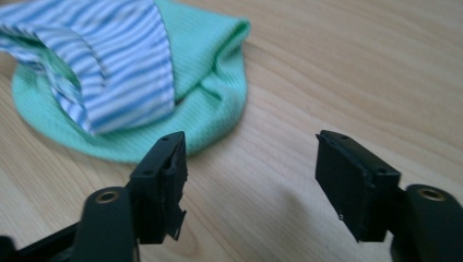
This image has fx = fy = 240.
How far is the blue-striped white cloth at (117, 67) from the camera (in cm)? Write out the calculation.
Actual size ≈ 8.9 cm
Endpoints: (30, 67), (171, 67)
Size in the image = 171 - 30 = 141 px
Depth = focal length × actual size / size in the image = 240 × 8.9 / 141 = 15.1 cm
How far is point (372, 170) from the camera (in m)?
0.066
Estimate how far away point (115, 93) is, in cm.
12.9
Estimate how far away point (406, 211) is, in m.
0.061
